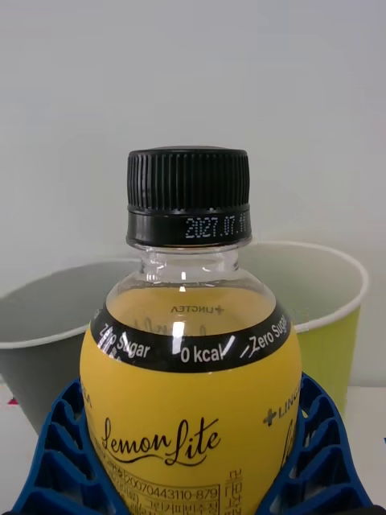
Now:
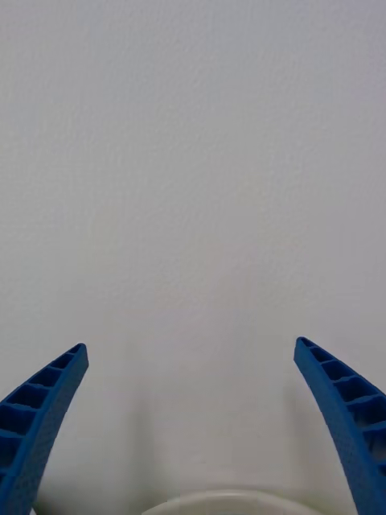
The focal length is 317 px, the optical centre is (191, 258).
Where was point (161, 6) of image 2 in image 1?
out of view
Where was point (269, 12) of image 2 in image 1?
out of view
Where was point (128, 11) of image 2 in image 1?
out of view
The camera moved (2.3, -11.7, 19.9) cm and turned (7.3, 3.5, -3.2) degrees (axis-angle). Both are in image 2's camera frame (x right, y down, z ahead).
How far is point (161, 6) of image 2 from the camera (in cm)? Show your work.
Match in image 1: out of view, so can't triangulate
Depth ≈ 17.2 cm
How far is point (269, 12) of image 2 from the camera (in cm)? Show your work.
Match in image 1: out of view, so can't triangulate
Depth ≈ 16.8 cm
